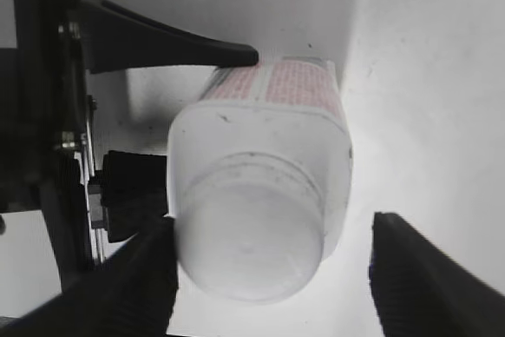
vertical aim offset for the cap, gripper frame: Up 1.1 centimeters.
